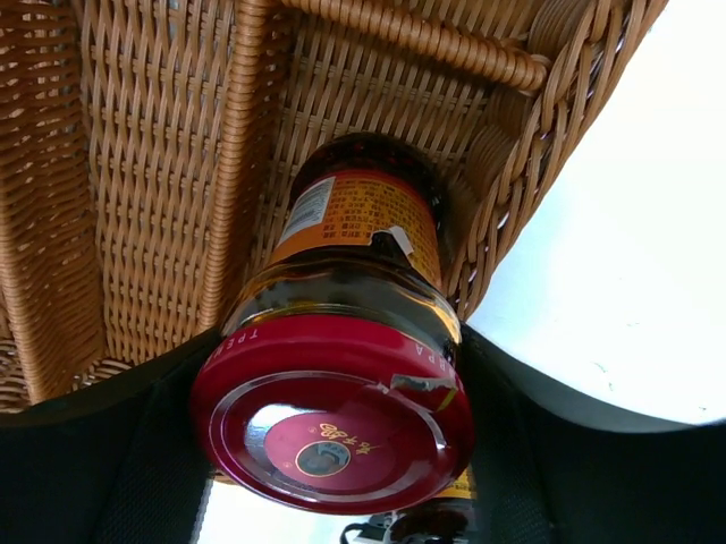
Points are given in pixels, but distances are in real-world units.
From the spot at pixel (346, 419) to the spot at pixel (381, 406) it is 0.01 m.
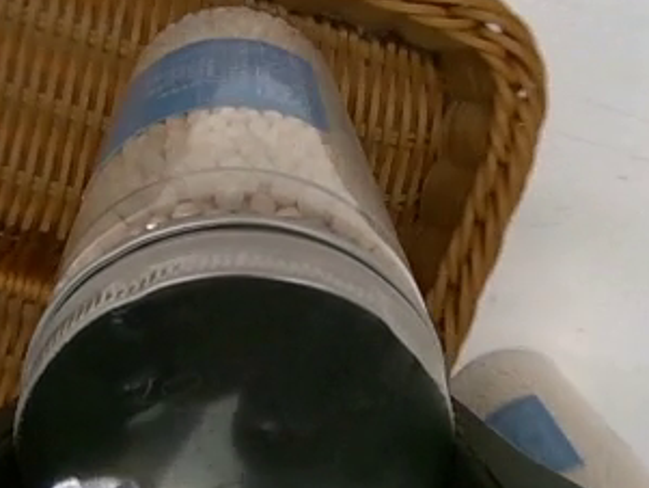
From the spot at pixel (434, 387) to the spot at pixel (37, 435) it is 0.05 m.
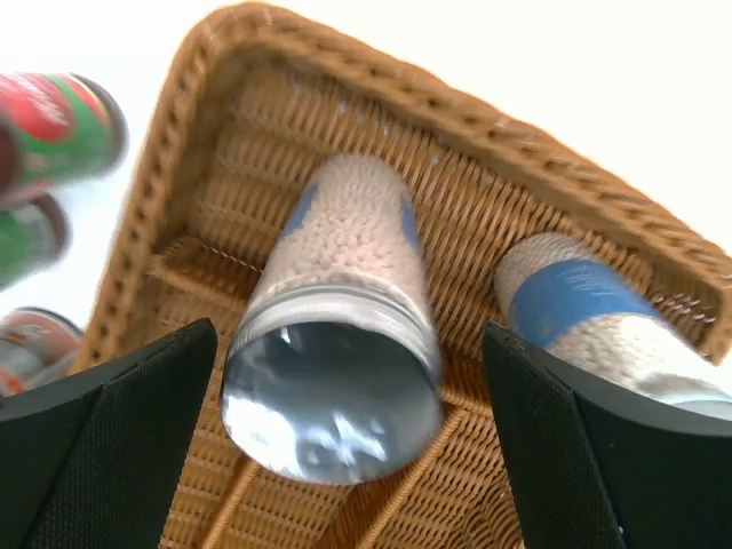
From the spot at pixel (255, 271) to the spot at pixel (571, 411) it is 0.20 m.
